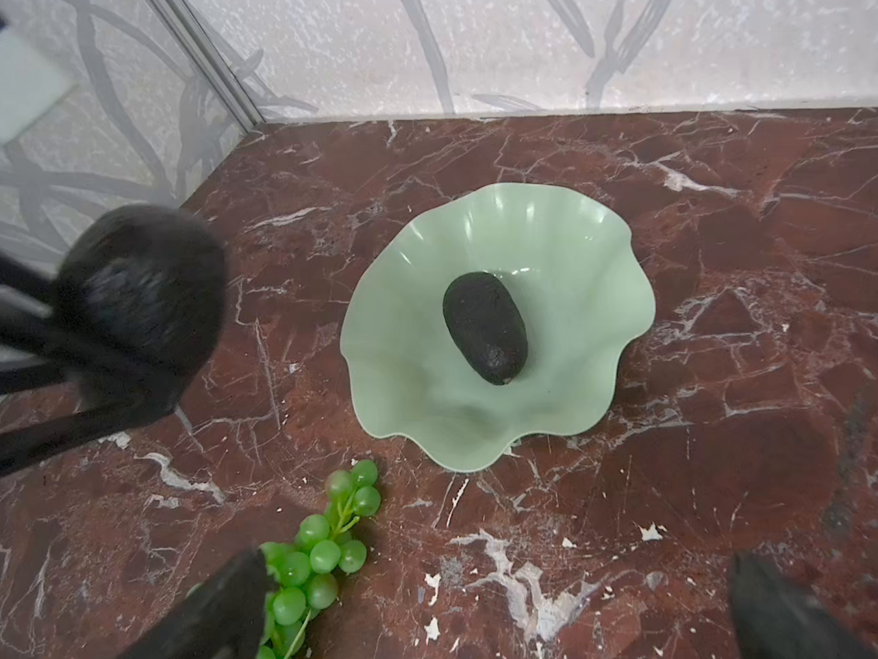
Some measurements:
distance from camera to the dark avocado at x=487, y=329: 33.1cm
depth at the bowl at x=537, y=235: 39.2cm
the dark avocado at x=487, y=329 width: 5.1cm
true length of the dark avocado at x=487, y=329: 8.5cm
